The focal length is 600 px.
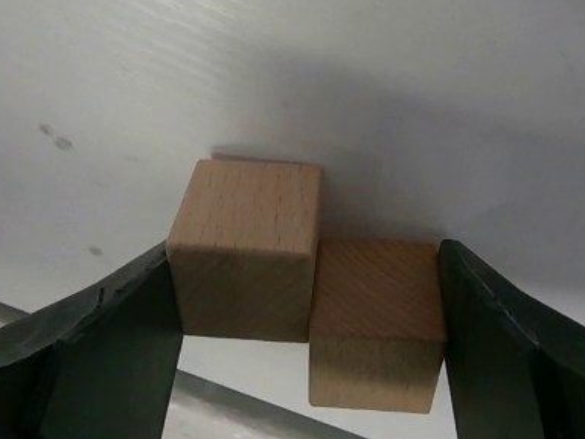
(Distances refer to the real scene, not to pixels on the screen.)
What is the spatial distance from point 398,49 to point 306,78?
0.069ft

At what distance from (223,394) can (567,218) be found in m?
0.14

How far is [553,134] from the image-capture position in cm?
12.2

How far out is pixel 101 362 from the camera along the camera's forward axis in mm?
97

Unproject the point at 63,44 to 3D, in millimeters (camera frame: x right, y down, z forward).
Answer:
(-52, -40, 137)

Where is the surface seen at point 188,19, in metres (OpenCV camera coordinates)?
(-0.022, -0.042, 0.125)

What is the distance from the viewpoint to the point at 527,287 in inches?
5.99

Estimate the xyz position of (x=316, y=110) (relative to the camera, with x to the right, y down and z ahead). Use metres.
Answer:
(0.005, -0.024, 0.132)

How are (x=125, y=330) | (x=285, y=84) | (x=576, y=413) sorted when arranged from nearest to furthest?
(x=576, y=413) < (x=125, y=330) < (x=285, y=84)

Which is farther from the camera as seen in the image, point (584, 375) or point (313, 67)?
point (313, 67)

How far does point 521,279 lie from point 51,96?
4.96 inches

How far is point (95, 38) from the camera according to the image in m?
0.13

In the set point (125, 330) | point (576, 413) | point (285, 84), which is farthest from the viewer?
point (285, 84)

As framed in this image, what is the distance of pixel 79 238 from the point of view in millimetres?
181

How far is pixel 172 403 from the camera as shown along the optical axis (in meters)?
0.22

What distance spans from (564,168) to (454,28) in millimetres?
41

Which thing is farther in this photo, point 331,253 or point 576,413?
point 331,253

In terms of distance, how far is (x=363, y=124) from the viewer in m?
0.13

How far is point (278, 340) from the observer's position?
0.14 m

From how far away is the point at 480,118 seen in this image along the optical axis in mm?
123

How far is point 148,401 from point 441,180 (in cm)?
7.8

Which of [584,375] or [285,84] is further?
[285,84]

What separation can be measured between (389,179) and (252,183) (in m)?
0.03
